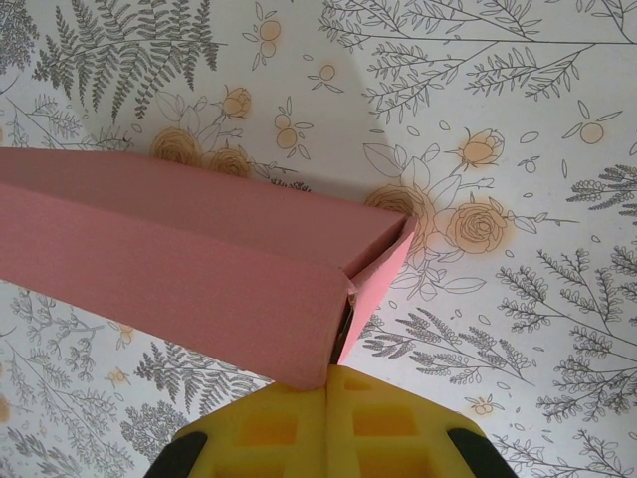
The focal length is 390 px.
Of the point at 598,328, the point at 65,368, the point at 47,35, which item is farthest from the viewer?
the point at 65,368

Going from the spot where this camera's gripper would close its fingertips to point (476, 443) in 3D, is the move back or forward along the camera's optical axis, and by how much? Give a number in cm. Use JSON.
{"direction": "back", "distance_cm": 3.4}

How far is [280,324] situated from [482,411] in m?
0.174

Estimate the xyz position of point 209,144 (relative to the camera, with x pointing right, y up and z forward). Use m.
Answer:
(-0.070, 0.058, 0.242)

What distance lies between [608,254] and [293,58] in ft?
0.620

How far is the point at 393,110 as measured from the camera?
0.666 ft

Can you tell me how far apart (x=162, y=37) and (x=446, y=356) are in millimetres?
256

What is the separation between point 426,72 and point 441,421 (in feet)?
0.579

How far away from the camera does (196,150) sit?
245 millimetres

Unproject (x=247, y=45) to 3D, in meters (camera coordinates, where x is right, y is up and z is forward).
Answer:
(-0.043, 0.112, 0.225)

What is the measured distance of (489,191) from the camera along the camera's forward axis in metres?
0.193

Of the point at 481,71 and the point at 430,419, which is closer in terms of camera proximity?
the point at 430,419

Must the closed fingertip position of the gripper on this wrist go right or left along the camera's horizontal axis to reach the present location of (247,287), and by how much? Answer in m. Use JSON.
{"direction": "left", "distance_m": 0.018}

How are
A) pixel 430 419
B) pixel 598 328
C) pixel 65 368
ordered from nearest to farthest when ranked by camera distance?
pixel 430 419, pixel 598 328, pixel 65 368

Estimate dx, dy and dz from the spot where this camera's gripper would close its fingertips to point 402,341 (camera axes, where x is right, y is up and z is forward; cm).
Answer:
(4.4, -2.2, 12.5)

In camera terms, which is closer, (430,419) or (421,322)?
(430,419)

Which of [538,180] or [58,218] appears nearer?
[58,218]

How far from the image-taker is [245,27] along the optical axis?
0.734 feet

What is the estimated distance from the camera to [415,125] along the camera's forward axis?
201 mm

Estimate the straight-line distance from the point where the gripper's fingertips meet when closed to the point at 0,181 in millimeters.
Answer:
106

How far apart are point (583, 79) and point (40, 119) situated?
347 mm

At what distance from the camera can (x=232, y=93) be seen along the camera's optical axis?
23.2cm

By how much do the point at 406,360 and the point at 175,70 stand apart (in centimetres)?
22.5

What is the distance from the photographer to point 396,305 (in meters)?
0.217

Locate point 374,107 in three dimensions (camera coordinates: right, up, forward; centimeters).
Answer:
(2.8, 7.0, 20.6)

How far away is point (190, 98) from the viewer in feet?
0.793

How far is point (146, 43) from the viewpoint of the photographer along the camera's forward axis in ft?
0.811
